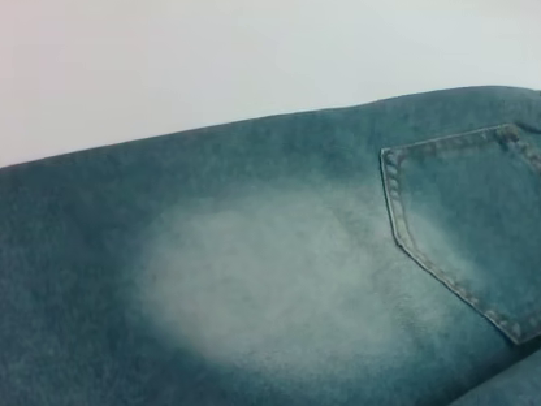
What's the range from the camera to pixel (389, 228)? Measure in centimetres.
around 36.4 cm

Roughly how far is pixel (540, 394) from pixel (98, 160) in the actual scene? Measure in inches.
around 7.6 in

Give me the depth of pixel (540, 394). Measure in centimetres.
around 28.6 cm

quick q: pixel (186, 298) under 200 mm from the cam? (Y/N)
N

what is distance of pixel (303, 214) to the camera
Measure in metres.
around 0.350 m

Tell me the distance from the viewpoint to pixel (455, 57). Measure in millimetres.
around 509 mm

